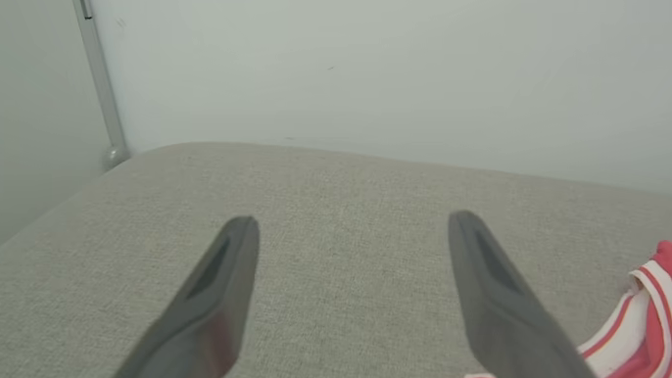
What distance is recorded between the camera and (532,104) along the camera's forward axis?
23.05 inches

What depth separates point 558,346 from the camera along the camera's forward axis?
0.222 ft

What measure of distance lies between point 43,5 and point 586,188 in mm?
663

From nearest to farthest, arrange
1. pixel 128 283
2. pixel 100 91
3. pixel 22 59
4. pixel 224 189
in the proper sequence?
pixel 128 283
pixel 224 189
pixel 22 59
pixel 100 91

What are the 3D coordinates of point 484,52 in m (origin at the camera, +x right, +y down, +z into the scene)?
(0.180, -0.167, 0.574)

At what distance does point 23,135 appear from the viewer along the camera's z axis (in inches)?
24.08

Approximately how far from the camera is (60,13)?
0.639 m

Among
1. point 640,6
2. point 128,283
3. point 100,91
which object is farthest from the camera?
point 100,91

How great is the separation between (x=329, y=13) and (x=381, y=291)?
416 mm

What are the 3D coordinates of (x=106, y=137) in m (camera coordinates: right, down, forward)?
(-0.347, -0.078, 0.753)

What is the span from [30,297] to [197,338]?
0.988 feet

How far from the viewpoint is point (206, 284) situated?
8.8 cm

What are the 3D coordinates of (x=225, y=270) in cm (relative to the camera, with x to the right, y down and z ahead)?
(-2.0, 1.5, 9.0)

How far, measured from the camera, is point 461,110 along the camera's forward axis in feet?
2.016

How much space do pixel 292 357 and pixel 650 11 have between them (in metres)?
0.529

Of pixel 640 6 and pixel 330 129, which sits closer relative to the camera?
pixel 640 6

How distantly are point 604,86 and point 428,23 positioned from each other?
0.742ft

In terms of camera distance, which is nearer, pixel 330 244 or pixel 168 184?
pixel 330 244

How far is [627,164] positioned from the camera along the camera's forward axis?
1.919ft

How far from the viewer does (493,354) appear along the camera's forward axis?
3.03 inches

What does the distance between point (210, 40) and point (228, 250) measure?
63.0 centimetres

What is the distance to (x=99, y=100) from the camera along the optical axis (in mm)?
728
